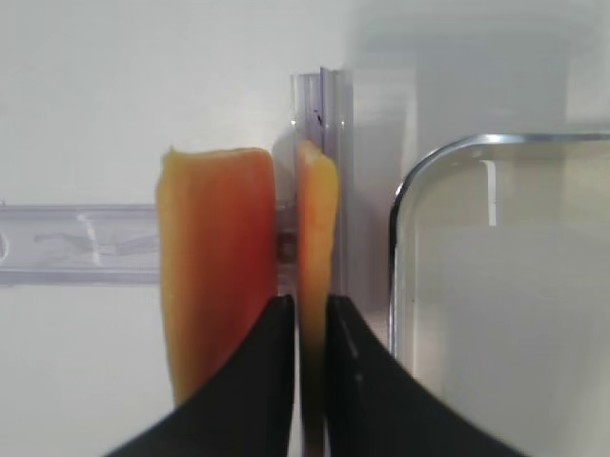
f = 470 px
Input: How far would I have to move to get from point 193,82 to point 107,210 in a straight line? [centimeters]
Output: 6.6 cm
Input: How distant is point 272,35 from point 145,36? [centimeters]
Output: 5.0 cm
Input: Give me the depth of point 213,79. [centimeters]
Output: 18.0 cm
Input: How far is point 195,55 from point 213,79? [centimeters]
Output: 1.1 cm
